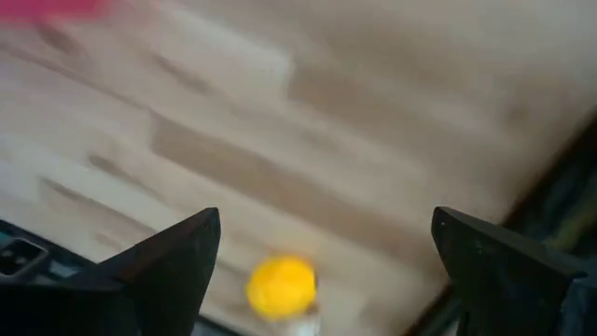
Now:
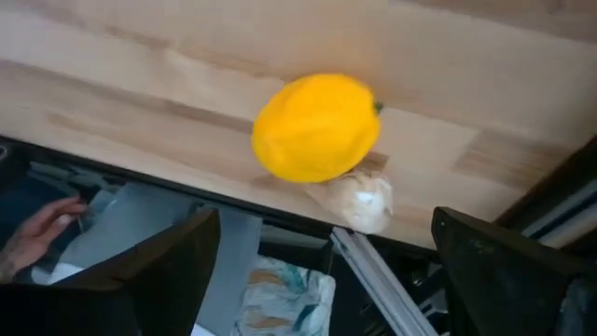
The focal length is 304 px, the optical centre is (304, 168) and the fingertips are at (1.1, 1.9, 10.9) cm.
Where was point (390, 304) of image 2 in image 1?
out of view
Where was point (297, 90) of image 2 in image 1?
[278, 265]
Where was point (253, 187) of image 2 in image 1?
[227, 310]
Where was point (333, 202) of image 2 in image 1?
[283, 332]
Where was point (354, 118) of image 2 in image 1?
[304, 285]
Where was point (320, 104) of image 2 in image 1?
[289, 275]
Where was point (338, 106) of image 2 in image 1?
[298, 277]
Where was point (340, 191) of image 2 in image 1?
[289, 325]
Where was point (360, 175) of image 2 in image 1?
[302, 315]
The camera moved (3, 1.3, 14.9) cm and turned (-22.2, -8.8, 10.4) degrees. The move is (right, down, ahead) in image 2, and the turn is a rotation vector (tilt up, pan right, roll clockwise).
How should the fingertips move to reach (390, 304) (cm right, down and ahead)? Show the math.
Same point in image 1: out of view, so can't triangulate
Depth ≈ 23.5 cm
Right of the camera = (x − centre x) × depth / focal length = (390 − 304) × 23.5 / 304 = 6.6 cm
Down from the camera = (y − centre y) × depth / focal length = (304 − 168) × 23.5 / 304 = 10.5 cm
From the fingertips = (right, down, depth) − fingertips = (6.6, 10.5, 23.5) − (1.1, 1.9, 10.9) = (5.5, 8.6, 12.6) cm
Is that point where the fingertips would close? no
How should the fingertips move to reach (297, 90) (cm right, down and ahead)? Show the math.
Same point in image 1: (278, 265)
Lens distortion: small
Without the rotation = (278, 265) rotated by (22.2, 8.8, -10.4) degrees = (332, 143)
Disparity in y = 143 − 90 = 53 px
Pixels from centre = 143 − 168 = -25 px
Depth = (focal length × move down − pixels from centre × move ahead) / disparity = (304 × 1.3 − (-25) × 14.9) / 53 = (395.2 − (-372.5)) / 53 = 767.7 / 53 = 14.5 cm
Right of the camera = (x − centre x) × depth / focal length = (297 − 304) × 14.5 / 304 = -0.3 cm
Down from the camera = (y − centre y) × depth / focal length = (90 − 168) × 14.5 / 304 = -3.7 cm
From the fingertips = (right, down, depth) − fingertips = (-0.3, -3.7, 14.5) − (1.1, 1.9, 10.9) = (-1.4, -5.6, 3.6) cm
Is that point where the fingertips would close? no
